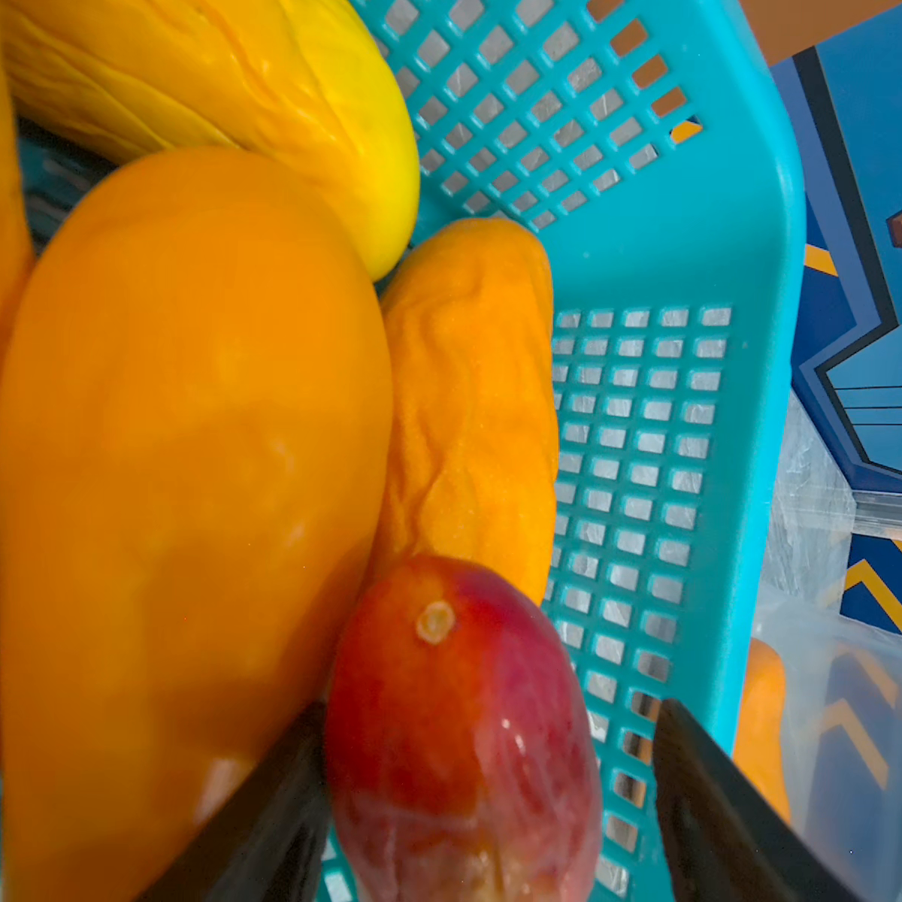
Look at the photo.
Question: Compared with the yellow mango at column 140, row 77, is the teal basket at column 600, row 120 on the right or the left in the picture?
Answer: Right

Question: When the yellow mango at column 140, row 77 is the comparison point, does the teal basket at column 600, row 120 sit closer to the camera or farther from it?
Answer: Farther

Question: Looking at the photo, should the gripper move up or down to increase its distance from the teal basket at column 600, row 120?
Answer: Down

